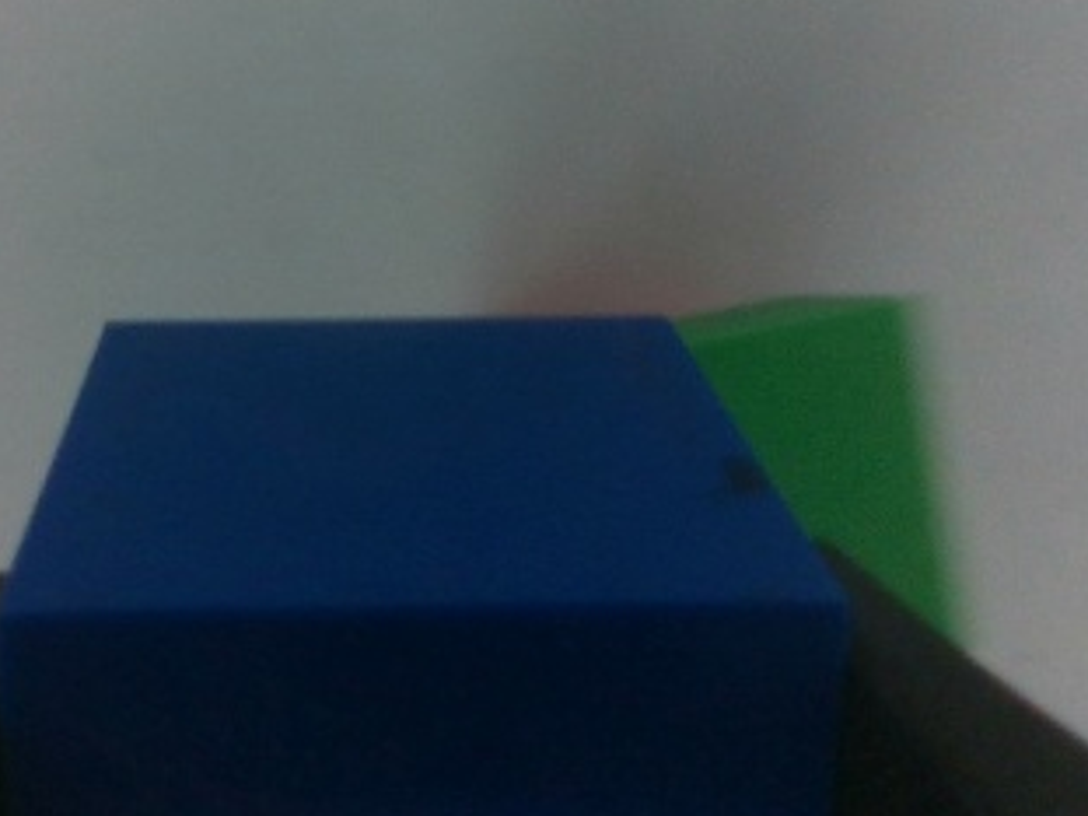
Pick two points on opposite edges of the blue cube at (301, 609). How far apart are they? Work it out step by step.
Actual size ~ 5.5 cm
Opposite edges: (1, 609), (844, 609)
Size in pixels = 844 - 1 = 843 px
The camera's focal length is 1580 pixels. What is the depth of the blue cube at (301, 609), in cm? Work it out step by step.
Depth = focal length * actual size / size in pixels = 1580 * 5.5 / 843 = 10.3 cm
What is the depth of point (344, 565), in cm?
10.8
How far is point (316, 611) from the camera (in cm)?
10.1
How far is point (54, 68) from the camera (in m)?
0.307
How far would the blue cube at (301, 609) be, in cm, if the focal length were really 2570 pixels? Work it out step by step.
Depth = focal length * actual size / size in pixels = 2570 * 5.5 / 843 = 16.8 cm
